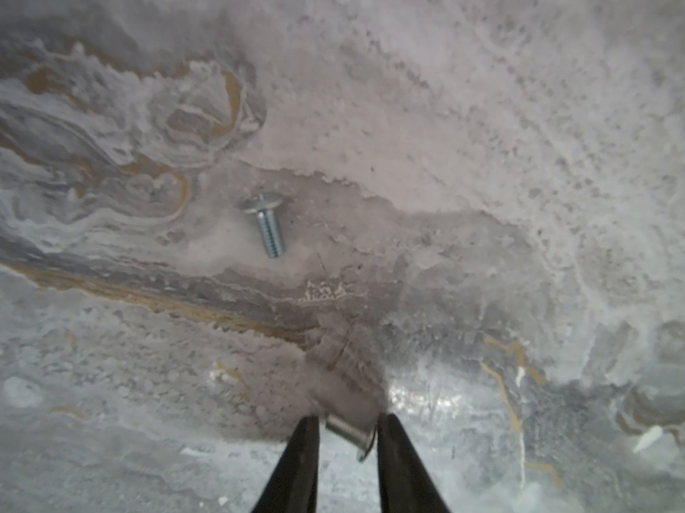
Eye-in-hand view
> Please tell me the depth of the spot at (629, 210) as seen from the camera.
8.6cm.
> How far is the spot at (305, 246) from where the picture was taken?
8.3cm.
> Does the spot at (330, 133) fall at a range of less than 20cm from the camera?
Yep.
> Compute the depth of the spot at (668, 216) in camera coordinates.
8.7cm.
